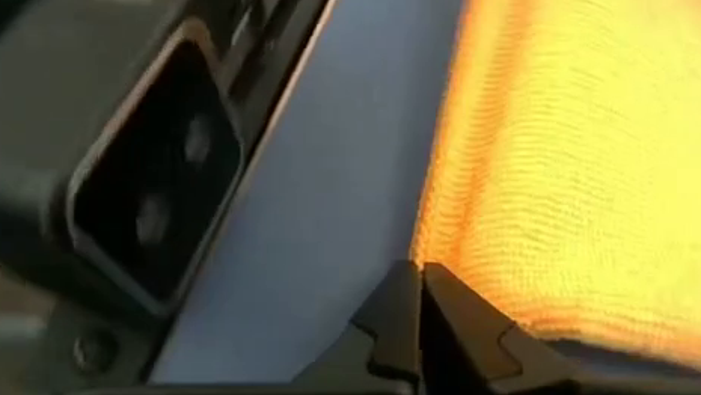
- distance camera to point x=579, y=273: 11.3 centimeters
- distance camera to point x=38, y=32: 7.8 centimeters
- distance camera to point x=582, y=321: 10.8 centimeters
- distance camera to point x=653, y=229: 12.3 centimeters
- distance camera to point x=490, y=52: 13.8 centimeters
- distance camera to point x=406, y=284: 9.1 centimeters
